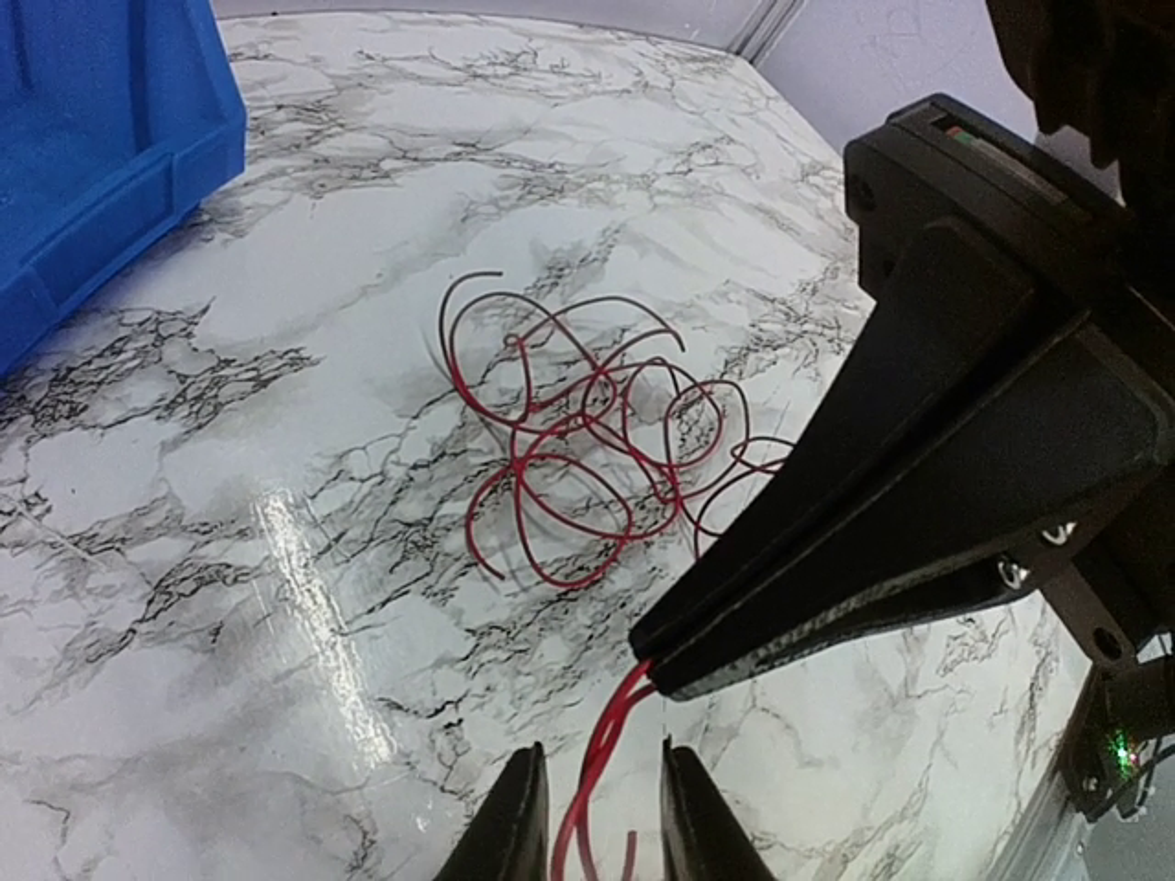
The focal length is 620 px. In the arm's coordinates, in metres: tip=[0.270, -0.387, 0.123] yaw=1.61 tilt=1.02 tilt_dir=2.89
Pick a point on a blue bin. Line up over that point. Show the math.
Blue bin: pixel (120, 100)
Going straight down, the gripper lands at: (463, 773)
Gap right in the picture ≈ -0.214 m
Gap up in the picture ≈ 0.248 m
Picture right, in the arm's axes = (cos(yaw), sin(yaw)) = (cos(1.61), sin(1.61)) = (-0.039, 0.999)
Picture up, in the arm's axes = (-sin(yaw), cos(yaw)) = (-0.999, -0.039)
Move = gap right × picture right + gap up × picture up = -0.214 × (-0.039, 0.999) + 0.248 × (-0.999, -0.039) = (-0.239, -0.223) m
Target = tip + move = (0.270, -0.387) + (-0.239, -0.223) = (0.031, -0.610) m
Distance to move = √((-0.239)² + (-0.223)²) = 0.327 m
Lined up already (within 0.02 m)? 0.327 ≥ 0.02, so no
